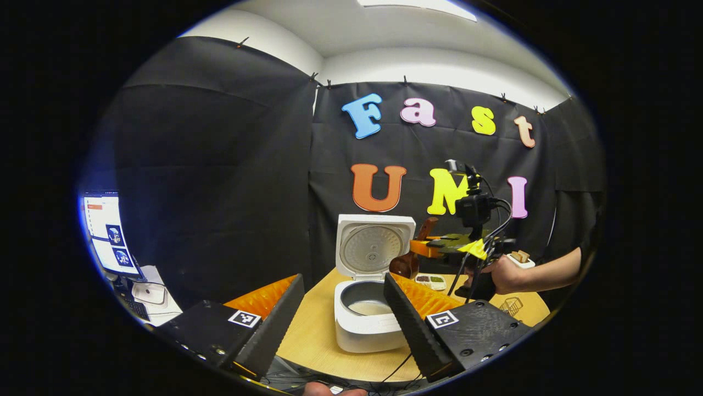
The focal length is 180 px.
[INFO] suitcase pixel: Not in the image
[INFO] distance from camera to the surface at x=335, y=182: 100 cm
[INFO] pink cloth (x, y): No pink cloth in view
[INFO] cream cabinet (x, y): Not in frame
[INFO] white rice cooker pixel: x=365, y=324
